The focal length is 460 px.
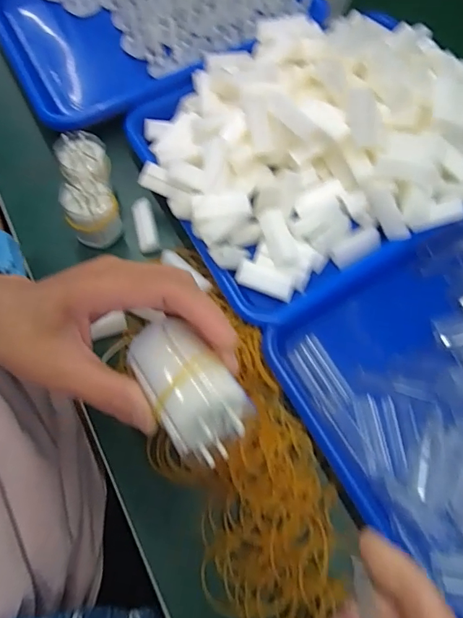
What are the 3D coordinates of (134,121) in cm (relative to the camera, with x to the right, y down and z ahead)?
(-9.4, -18.2, 40.6)

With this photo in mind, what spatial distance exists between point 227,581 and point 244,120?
1.090 ft

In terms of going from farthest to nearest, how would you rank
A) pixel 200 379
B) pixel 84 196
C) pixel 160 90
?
1. pixel 160 90
2. pixel 84 196
3. pixel 200 379

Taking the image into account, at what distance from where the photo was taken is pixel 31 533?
1.081 ft

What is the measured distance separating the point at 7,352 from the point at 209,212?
17.8cm

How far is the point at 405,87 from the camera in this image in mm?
350

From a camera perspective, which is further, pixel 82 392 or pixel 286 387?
pixel 286 387

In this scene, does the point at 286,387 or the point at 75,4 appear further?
the point at 75,4

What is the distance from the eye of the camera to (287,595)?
33.6cm

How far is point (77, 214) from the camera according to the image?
0.337 m

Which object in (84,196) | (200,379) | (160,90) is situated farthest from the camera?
(160,90)

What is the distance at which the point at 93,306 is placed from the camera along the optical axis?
0.224 metres

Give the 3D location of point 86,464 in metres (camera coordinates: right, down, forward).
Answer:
(-0.134, 0.133, 0.447)

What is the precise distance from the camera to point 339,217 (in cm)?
39.3

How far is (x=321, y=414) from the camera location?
1.168ft

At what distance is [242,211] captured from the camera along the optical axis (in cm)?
35.2

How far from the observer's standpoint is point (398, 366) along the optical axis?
0.371 metres

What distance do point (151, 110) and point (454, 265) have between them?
30.5 centimetres

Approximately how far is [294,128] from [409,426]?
9.48 inches

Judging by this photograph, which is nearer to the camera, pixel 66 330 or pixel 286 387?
pixel 66 330

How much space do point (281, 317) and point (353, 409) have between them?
0.083m

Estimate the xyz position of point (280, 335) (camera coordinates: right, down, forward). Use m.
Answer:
(0.037, 0.015, 0.364)

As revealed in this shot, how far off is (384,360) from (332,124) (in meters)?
0.191
